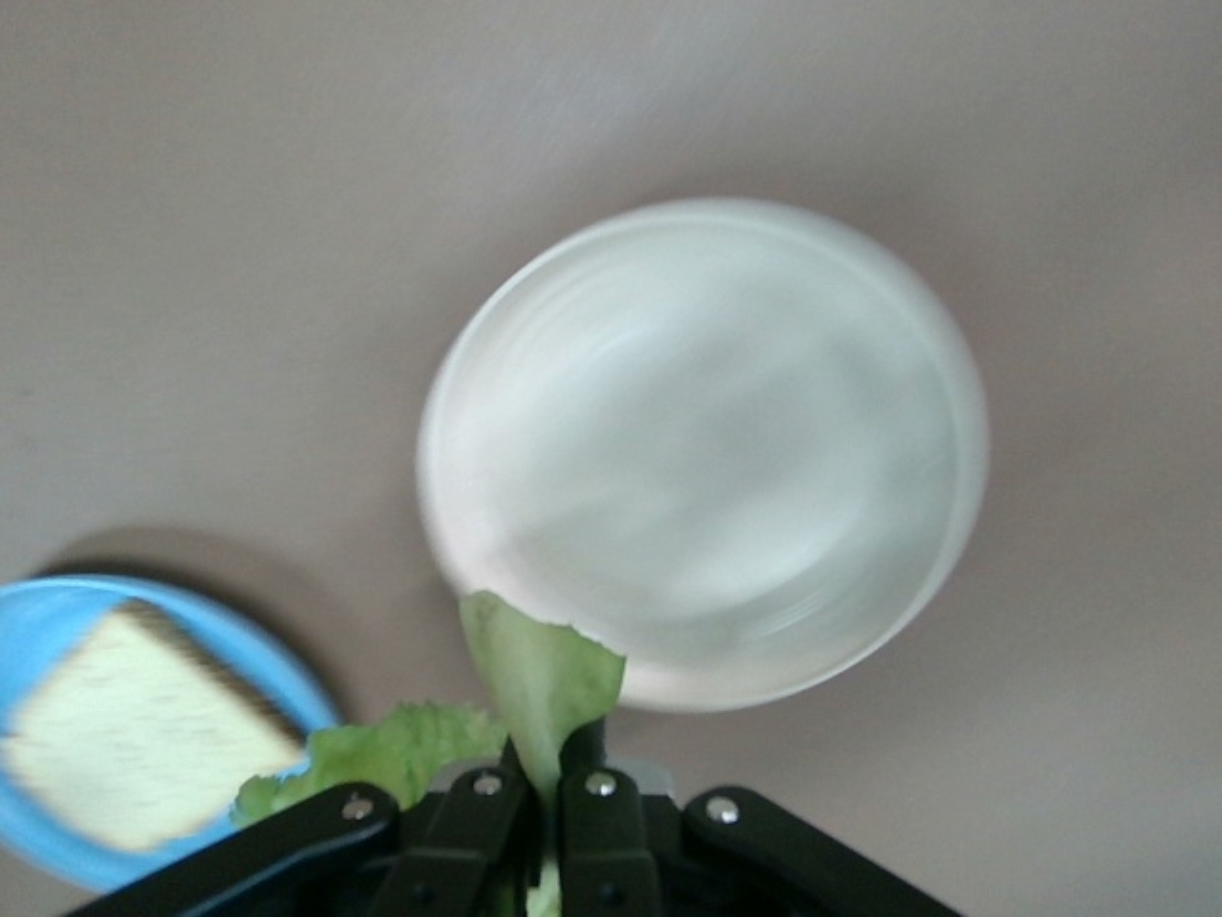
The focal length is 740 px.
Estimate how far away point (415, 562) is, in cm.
31.6
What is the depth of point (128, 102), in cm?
25.2
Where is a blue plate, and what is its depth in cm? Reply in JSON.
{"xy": [48, 612], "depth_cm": 32.2}
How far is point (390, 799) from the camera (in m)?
0.113
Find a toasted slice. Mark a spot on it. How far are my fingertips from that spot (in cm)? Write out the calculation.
Where the fingertips would meet: pixel (567, 730), depth ≈ 16.4 cm
Toasted slice: pixel (138, 740), depth ≈ 34.3 cm
Forward = object depth − fingertip depth = 34.3 − 16.4 = 17.9 cm
Right of the fingertips ≈ -21.3 cm
Down from the fingertips ≈ 7.1 cm
Total distance = √(forward² + right² + down²) = √(17.9² + (-21.3)² + 7.1²) = 28.7 cm
